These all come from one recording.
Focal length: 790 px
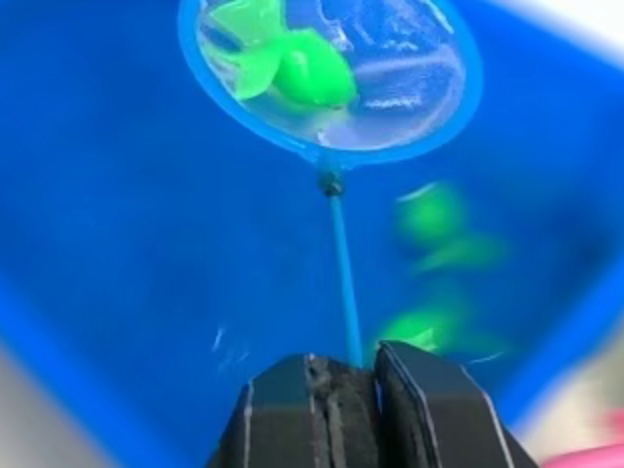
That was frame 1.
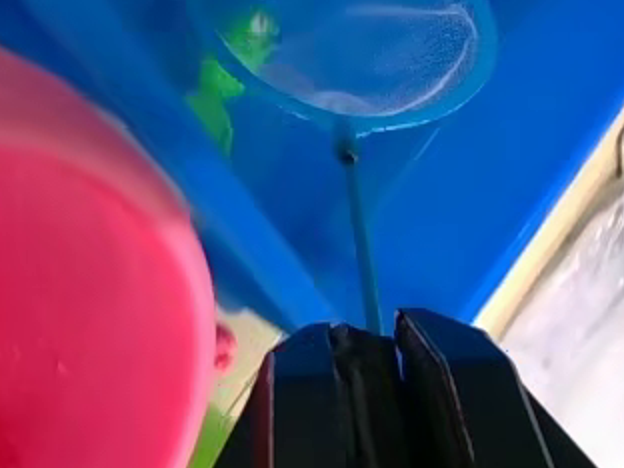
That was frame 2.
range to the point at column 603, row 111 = 29.2 centimeters
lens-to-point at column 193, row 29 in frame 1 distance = 19.4 centimeters
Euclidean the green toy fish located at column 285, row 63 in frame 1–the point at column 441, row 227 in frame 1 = 10.8 centimeters
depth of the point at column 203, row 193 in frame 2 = 14.0 centimeters
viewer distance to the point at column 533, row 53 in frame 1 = 27.6 centimeters
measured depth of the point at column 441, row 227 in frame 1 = 28.1 centimeters
